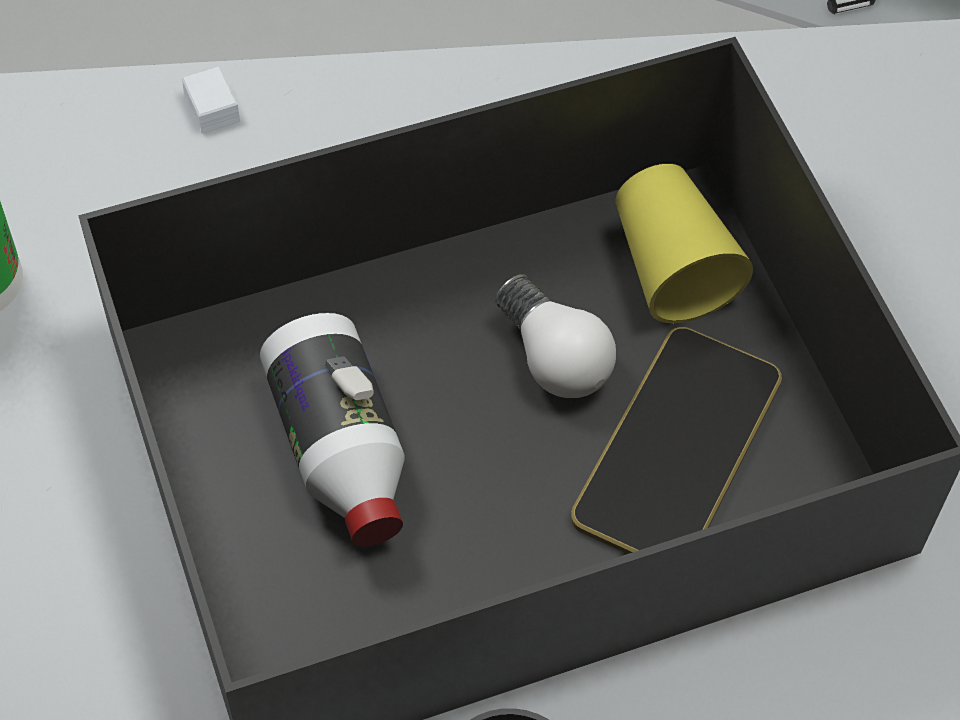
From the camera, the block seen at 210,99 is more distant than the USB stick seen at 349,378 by 174 mm.
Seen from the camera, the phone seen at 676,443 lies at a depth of 1127 mm.
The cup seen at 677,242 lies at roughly 1136 mm from the camera.
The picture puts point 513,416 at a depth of 1145 mm.
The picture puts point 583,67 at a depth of 1292 mm.
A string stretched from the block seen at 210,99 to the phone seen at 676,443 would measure 382 mm.
